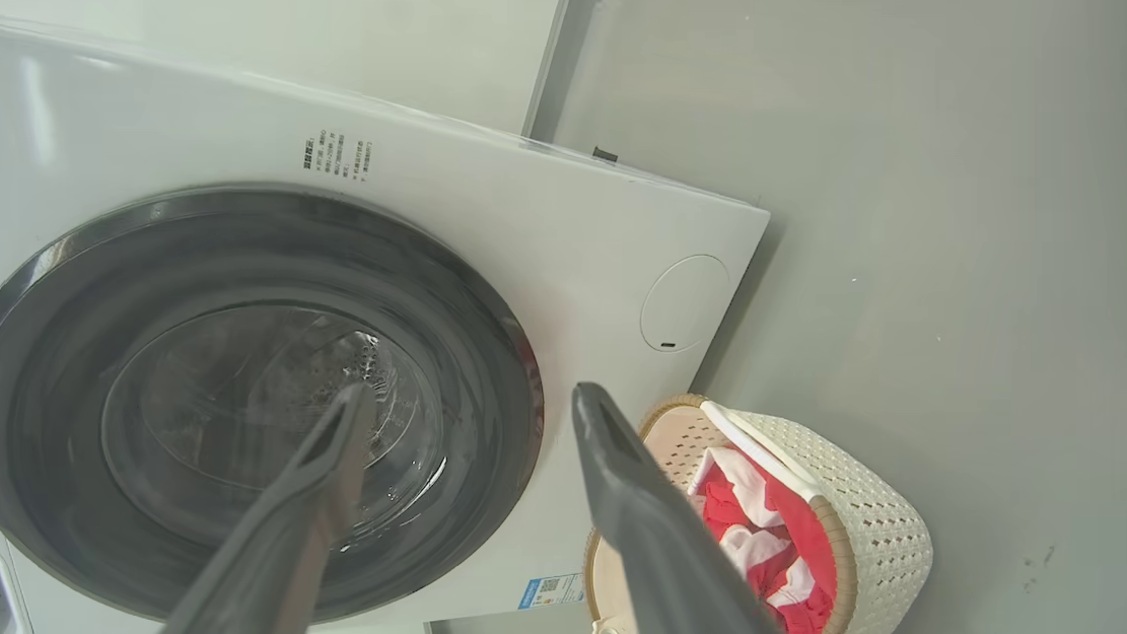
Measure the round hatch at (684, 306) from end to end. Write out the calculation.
Actual size ≈ 10.9 cm
Opposite edges: (660, 352), (711, 256)
Size in the image = sqrt((711 - 660)^2 + (352 - 256)^2) = 109 px
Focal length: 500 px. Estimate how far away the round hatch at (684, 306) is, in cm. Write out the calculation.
Distance = focal length * actual size / size in the image = 500 * 10.9 / 109 = 50.0 cm
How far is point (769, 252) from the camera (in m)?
0.525
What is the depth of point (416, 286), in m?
0.403
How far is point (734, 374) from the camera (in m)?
0.560
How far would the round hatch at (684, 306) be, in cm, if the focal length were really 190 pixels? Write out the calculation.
Distance = focal length * actual size / size in the image = 190 * 10.9 / 109 = 19.0 cm
